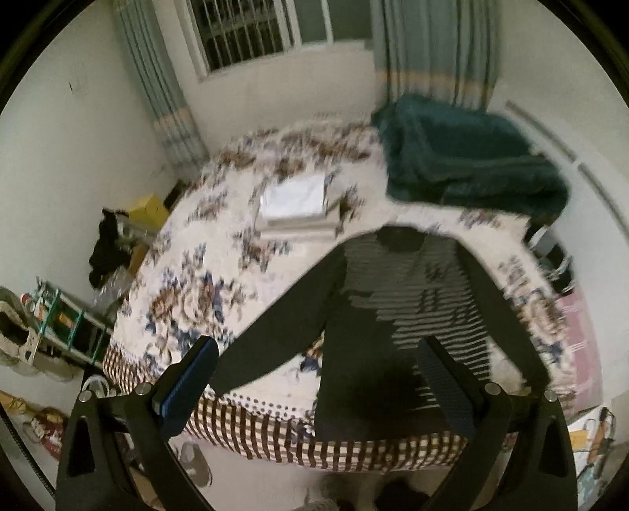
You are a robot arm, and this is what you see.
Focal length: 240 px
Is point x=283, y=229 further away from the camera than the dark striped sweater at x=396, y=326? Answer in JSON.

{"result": true}

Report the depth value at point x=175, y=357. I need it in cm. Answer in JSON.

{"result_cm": 62.7}

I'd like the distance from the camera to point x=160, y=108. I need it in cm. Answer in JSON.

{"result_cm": 139.4}

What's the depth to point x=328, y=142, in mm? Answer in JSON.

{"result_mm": 1249}

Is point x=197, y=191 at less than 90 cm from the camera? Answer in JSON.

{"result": false}

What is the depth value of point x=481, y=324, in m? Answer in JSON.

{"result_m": 0.546}

